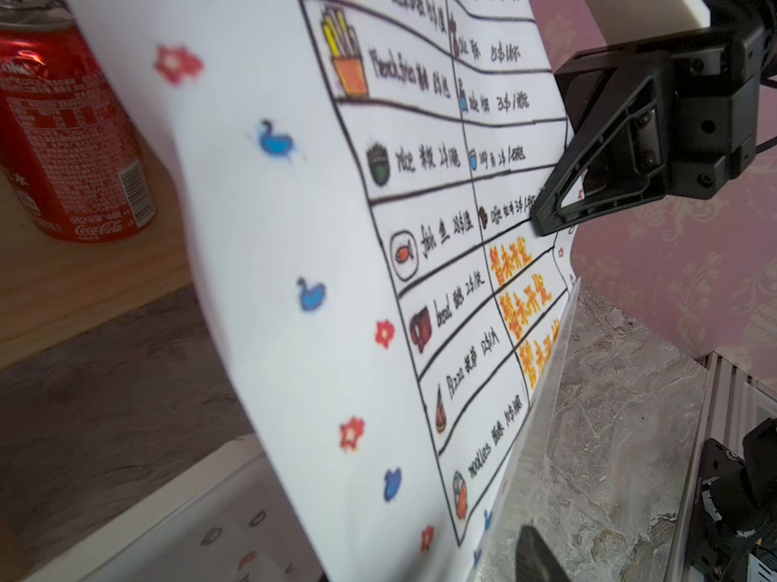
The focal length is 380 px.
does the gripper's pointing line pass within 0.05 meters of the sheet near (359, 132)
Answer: no
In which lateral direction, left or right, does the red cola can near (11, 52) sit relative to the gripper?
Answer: left
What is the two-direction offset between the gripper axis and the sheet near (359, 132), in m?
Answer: 0.017 meters left; 0.087 meters up
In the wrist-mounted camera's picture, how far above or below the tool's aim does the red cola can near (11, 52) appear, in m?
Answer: 0.115 meters up
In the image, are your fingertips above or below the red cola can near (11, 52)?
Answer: below
